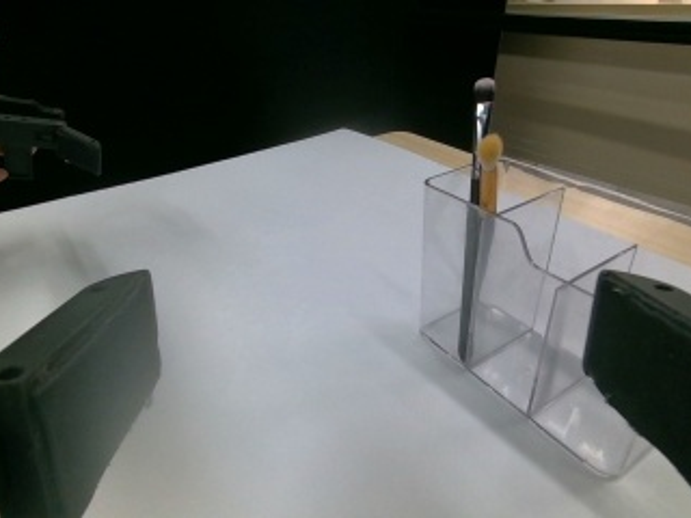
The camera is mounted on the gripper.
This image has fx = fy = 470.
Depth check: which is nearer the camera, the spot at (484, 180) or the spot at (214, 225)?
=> The spot at (484, 180)
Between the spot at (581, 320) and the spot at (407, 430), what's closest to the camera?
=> The spot at (581, 320)
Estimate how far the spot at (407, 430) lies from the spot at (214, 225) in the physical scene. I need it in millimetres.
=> 274 mm
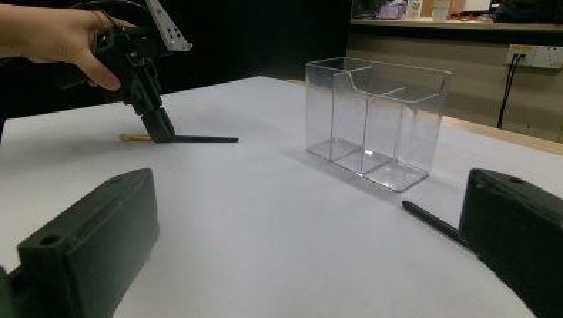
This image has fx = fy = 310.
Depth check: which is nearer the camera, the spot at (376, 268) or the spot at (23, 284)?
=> The spot at (23, 284)
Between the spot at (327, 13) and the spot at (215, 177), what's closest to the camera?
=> The spot at (215, 177)
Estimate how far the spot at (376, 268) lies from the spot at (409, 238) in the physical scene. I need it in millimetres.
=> 41 mm
